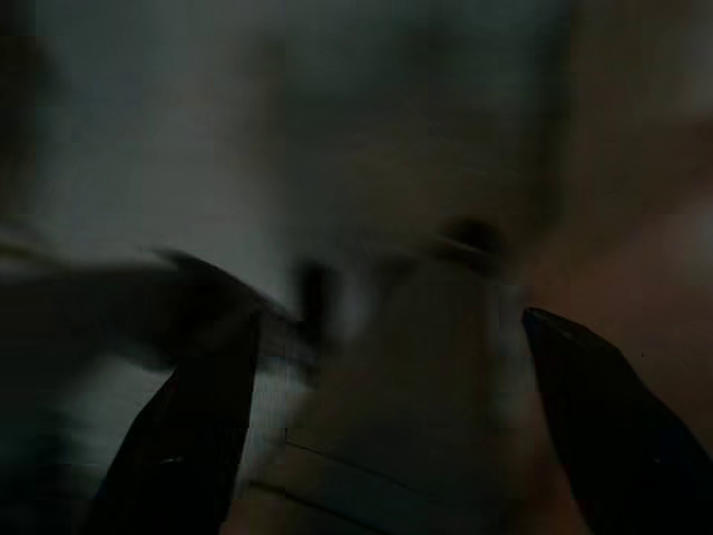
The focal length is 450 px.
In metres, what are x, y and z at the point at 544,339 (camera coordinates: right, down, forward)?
(0.042, 0.018, 0.102)

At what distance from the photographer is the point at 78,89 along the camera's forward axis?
73.5 cm

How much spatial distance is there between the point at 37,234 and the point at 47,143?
0.534 feet

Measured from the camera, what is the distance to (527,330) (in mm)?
110

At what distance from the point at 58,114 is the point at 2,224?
0.744ft

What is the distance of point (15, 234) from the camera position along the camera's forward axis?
0.792m

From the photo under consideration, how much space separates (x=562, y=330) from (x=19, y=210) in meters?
0.945

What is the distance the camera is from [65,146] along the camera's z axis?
0.751 metres

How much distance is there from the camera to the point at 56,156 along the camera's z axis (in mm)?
758

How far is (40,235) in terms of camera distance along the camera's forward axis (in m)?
0.799

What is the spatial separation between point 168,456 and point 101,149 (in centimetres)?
79.5

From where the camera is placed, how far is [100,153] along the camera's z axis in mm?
732

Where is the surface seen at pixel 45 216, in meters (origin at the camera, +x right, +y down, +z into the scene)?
(-0.542, -0.078, 0.783)

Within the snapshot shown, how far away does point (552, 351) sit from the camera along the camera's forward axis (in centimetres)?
9.8

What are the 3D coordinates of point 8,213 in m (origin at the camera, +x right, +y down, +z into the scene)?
(-0.612, -0.084, 0.791)

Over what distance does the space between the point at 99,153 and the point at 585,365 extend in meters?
0.819

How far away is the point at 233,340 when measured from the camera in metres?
0.095

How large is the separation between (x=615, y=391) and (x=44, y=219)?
3.038 ft
